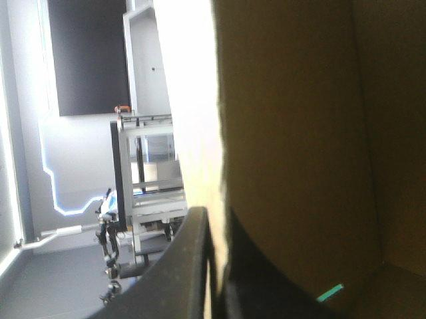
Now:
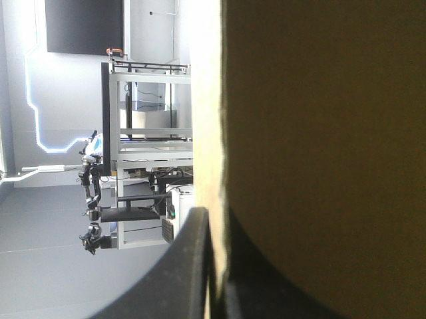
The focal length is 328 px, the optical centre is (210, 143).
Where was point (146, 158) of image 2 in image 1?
[161, 210]
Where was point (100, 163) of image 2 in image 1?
[116, 220]
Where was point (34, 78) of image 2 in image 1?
[48, 144]
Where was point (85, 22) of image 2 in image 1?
[93, 87]
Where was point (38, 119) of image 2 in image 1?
[54, 182]
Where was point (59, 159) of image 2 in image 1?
[76, 221]
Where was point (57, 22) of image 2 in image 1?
[68, 90]
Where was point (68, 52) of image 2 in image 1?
[79, 116]
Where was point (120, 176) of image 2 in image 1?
[136, 231]
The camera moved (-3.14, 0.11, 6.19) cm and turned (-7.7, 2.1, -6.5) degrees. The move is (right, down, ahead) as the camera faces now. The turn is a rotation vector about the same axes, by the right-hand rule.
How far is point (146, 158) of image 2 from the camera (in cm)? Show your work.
Same point in image 1: (161, 210)
Lens distortion: small
Corrected for the turn = (161, 210) rotated by (7.7, -2.1, 6.5) degrees = (145, 159)
Parallax in x = 145 - 146 = -1 px, too small to triangulate
Estimated depth ~ 302.6 cm
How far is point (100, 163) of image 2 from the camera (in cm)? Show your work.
Same point in image 1: (116, 220)
Lens distortion: small
Corrected for the turn = (116, 220) rotated by (7.7, -2.1, 6.5) degrees = (99, 164)
Parallax in x = 99 - 100 = -1 px, too small to triangulate
Estimated depth ~ 271.4 cm
